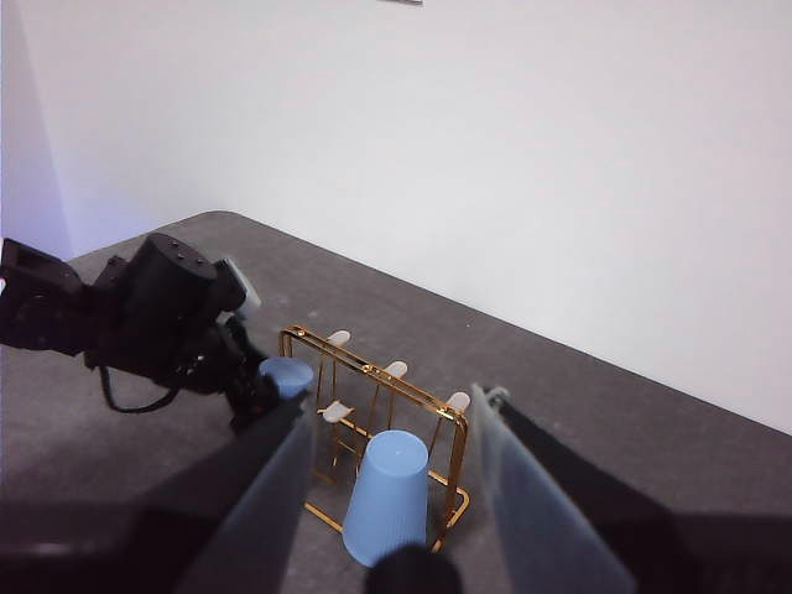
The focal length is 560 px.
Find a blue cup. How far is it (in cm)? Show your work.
Position in the image: (386, 512)
Endpoints: (352, 496), (427, 501)
Size in the image = √((427 - 352)² + (501 - 496)²) = 75 px
Physical size ≈ 6.8 cm
Distance from the camera = focal length × physical size / size in the image = 560 × 6.8 / 75 = 50.8 cm
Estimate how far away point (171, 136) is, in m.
1.16
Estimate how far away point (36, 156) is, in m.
1.38
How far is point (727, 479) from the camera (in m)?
0.70
